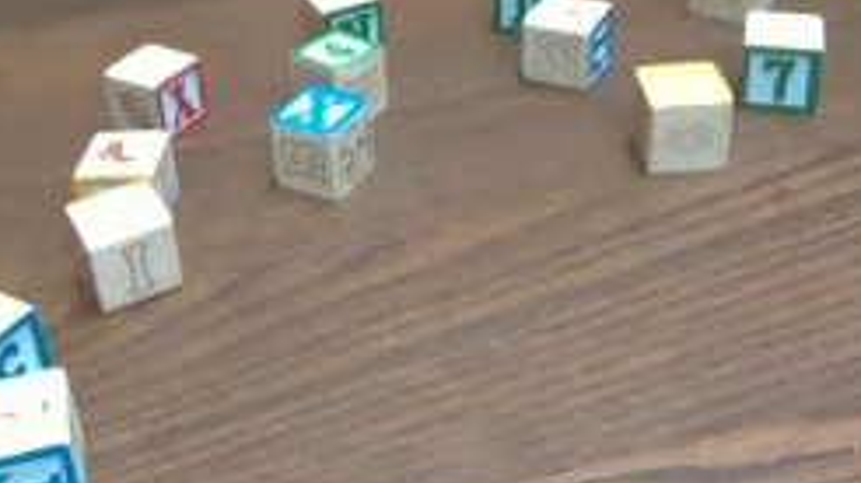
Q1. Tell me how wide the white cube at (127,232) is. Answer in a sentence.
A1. The real-world width of the white cube at (127,232) is close to 3.0cm.

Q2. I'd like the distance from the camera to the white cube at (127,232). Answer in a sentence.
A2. The camera sees the white cube at (127,232) at a depth of 38.4cm.

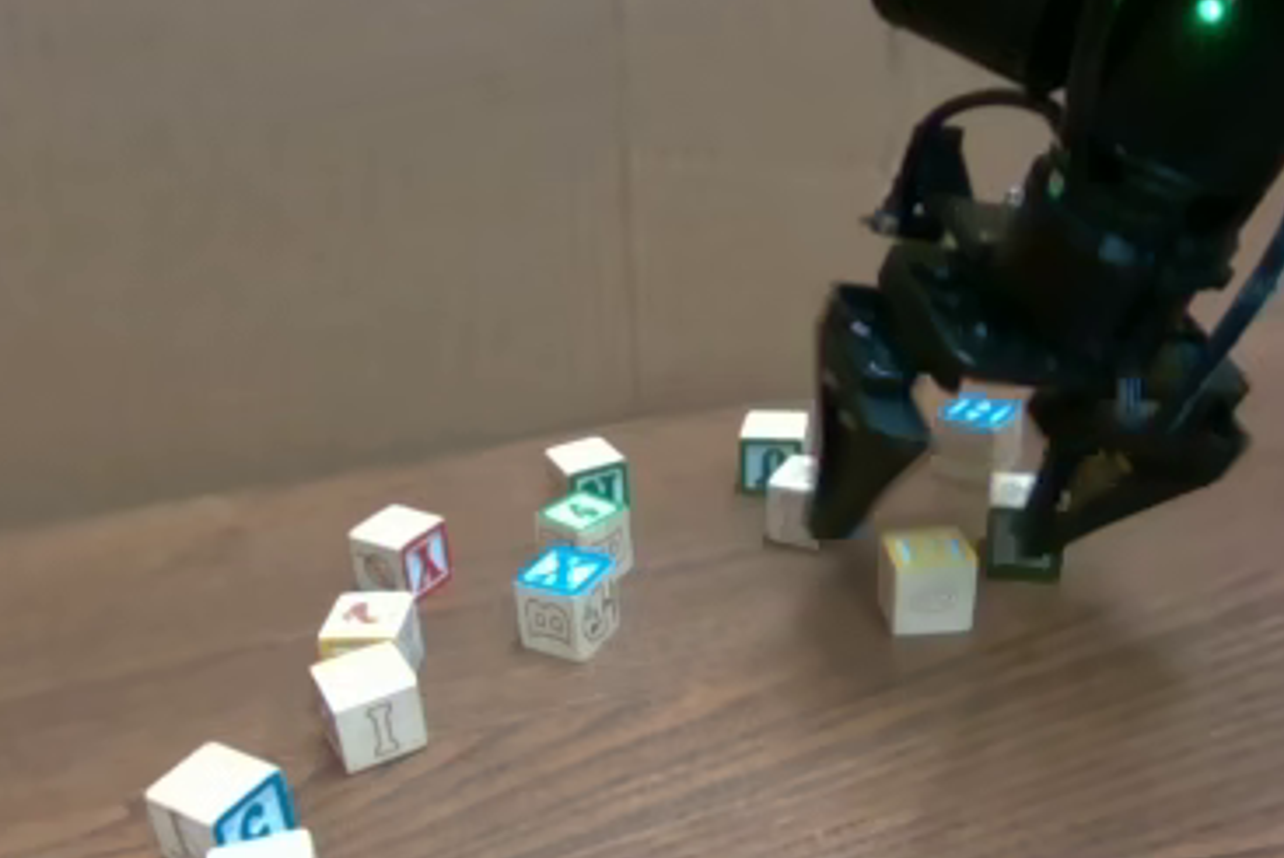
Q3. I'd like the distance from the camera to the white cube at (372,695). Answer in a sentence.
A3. The camera sees the white cube at (372,695) at a depth of 38.4cm.

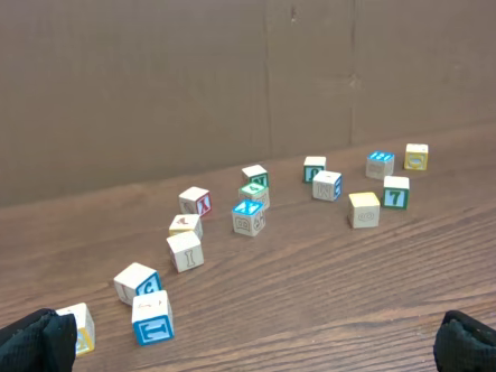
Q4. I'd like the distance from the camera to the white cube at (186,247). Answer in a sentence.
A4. The camera sees the white cube at (186,247) at a depth of 38.4cm.

